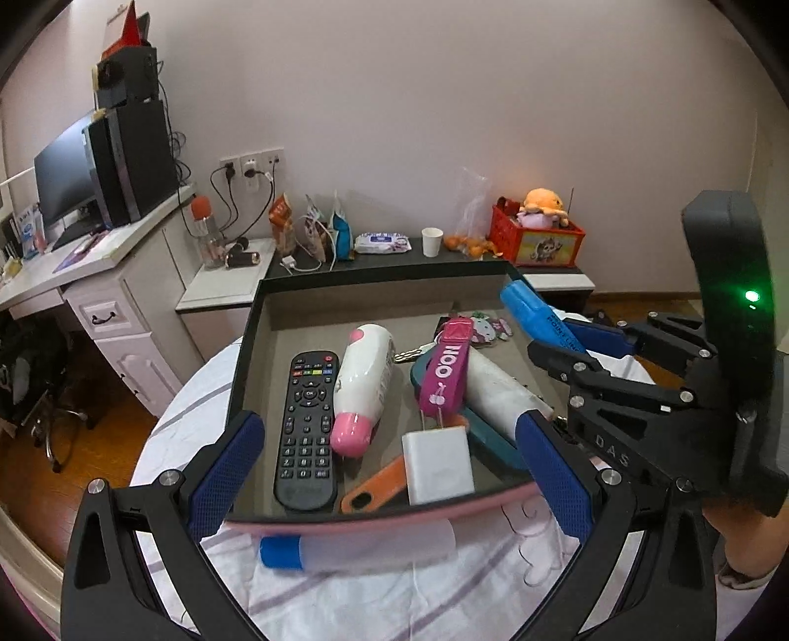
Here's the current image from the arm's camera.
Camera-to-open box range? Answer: 31.5 cm.
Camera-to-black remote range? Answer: 21.8 cm.
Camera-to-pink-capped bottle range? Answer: 21.2 cm.
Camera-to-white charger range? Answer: 16.9 cm.
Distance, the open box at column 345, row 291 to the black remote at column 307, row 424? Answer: 14.8 cm.
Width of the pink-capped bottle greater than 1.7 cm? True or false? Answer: True.
